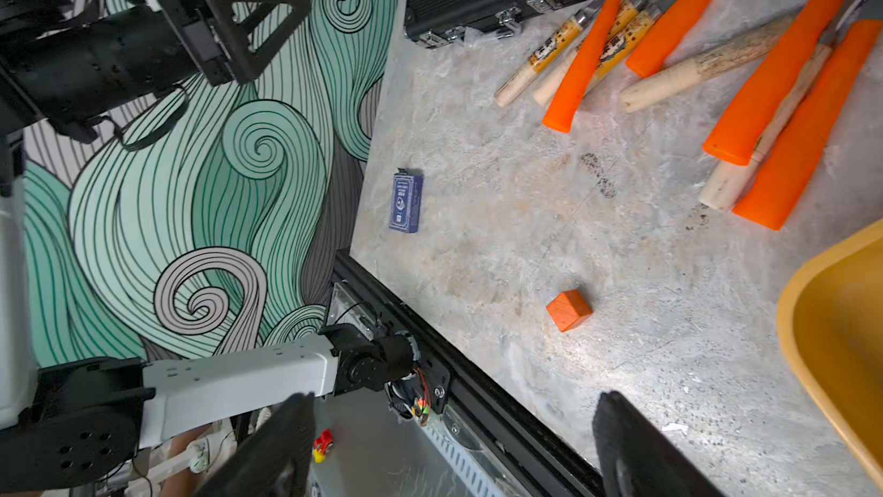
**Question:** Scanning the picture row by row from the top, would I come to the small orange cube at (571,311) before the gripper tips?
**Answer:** yes

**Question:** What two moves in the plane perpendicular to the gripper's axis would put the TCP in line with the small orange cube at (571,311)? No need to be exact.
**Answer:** right: 13 cm, down: 17 cm

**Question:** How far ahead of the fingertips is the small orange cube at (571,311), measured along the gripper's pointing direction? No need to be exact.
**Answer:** 23 cm

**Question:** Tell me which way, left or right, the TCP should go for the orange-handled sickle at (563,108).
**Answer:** right

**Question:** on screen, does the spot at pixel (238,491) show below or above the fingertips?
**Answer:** below

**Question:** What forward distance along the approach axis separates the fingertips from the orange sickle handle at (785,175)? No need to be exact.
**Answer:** 19 cm

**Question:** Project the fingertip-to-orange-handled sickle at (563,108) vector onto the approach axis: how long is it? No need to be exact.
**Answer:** 31 cm

